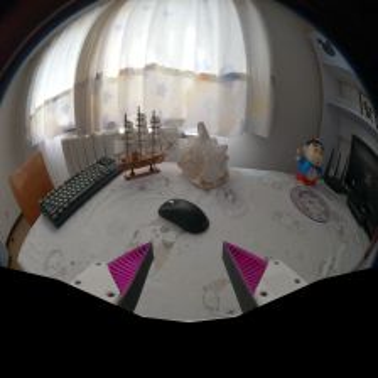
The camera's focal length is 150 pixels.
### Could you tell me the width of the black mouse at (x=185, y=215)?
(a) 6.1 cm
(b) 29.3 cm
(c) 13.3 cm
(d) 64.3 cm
(a) 6.1 cm

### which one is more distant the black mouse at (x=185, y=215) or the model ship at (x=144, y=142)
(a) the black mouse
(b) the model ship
(b) the model ship

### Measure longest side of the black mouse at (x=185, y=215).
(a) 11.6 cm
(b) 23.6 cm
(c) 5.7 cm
(a) 11.6 cm

